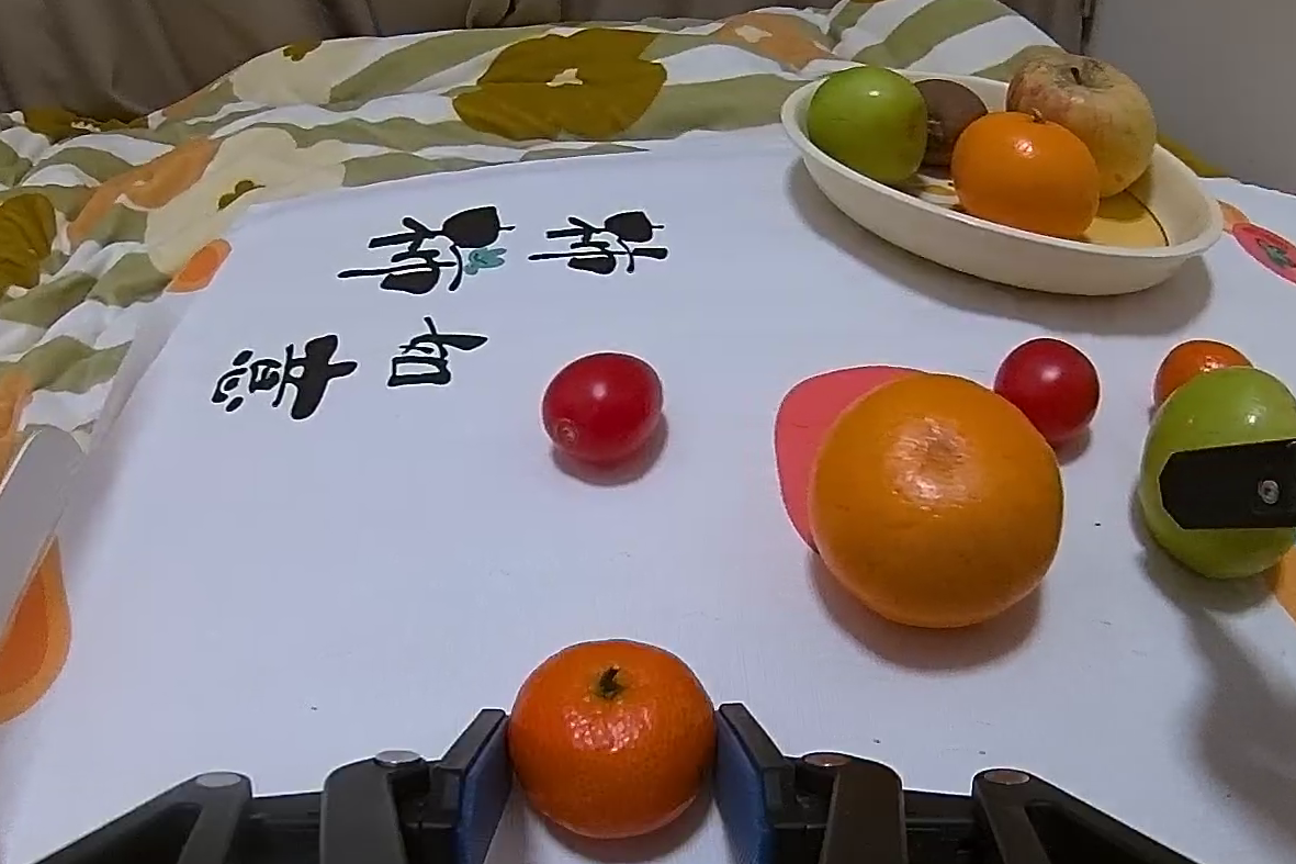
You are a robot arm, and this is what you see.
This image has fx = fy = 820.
Q: 0.02 m wide hole, the small mandarin seen at (612, 737) pass or not
A: no
Q: How far does the quilt seen at (23, 243) sit from the small mandarin seen at (612, 737)?
A: Close to 1.054 m.
